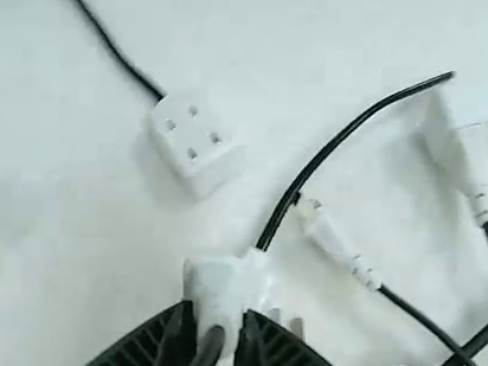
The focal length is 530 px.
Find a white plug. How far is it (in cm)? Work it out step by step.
Pixel: (194, 140)
Opposite edges: (168, 162), (221, 118)
Span in the image = √((221 − 168)² + (162 − 118)²) = 69 px
Actual span ≈ 3.2 cm
Depth = focal length × actual span / span in the image = 530 × 3.2 / 69 = 24.6 cm
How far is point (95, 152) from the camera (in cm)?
27.4
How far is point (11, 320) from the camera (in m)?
0.242
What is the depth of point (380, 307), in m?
0.216
